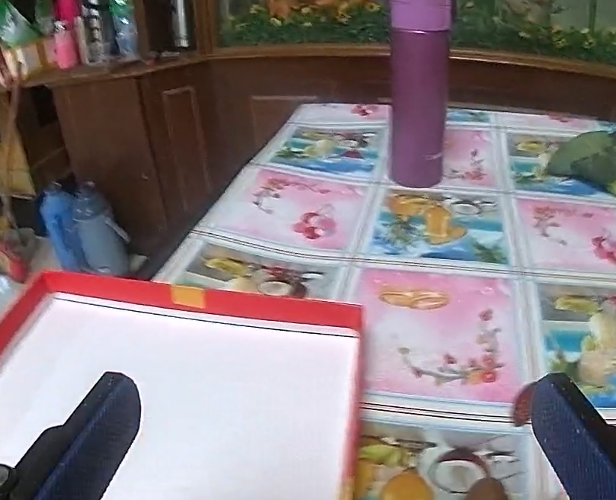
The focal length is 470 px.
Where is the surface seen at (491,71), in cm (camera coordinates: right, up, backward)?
(51.2, 50.4, -118.6)

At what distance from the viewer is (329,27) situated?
131.3 cm

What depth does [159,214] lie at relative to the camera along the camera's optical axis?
163.3cm

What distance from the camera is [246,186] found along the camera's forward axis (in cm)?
51.1

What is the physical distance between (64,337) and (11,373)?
2.03 inches

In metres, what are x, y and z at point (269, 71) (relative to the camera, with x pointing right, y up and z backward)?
(-0.124, 0.550, -1.378)

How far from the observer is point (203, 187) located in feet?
5.411

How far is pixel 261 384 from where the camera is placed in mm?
287

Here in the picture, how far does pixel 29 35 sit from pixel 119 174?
731mm

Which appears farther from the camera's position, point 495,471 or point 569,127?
point 569,127

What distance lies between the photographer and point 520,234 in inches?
16.35

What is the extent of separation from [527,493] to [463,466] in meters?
0.041

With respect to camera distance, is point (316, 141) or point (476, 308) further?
point (316, 141)

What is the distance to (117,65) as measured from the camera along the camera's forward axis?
4.692 feet

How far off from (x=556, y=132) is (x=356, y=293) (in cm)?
40.5

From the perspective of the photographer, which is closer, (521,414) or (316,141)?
(521,414)

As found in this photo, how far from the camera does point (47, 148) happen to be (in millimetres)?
1892
